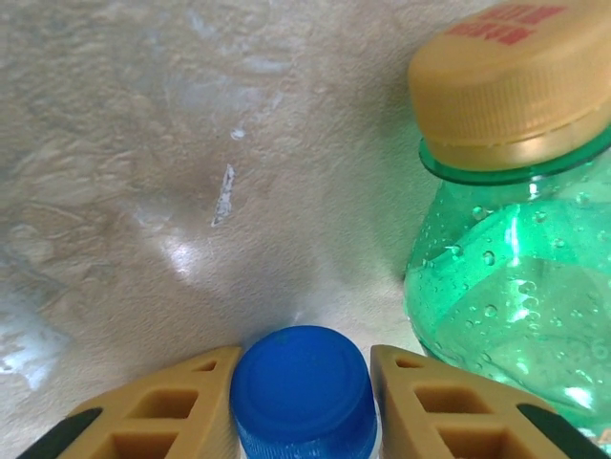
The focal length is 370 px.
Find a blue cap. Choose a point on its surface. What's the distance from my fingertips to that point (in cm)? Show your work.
Where the fingertips would meet: pixel (304, 363), depth ≈ 9.4 cm
Blue cap: pixel (302, 396), depth ≈ 7.3 cm
Forward = object depth - fingertip depth = 7.3 - 9.4 = -2.1 cm
Right of the fingertips ≈ -0.1 cm
Down from the fingertips ≈ -0.1 cm
Straight-line distance = √(forward² + right² + down²) = √((-2.1)² + (-0.1)² + (-0.1)²) = 2.1 cm
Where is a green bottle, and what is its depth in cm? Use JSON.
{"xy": [544, 64], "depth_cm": 4.9}
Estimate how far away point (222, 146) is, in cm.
6.4
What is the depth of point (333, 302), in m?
0.100
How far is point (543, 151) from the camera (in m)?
0.053
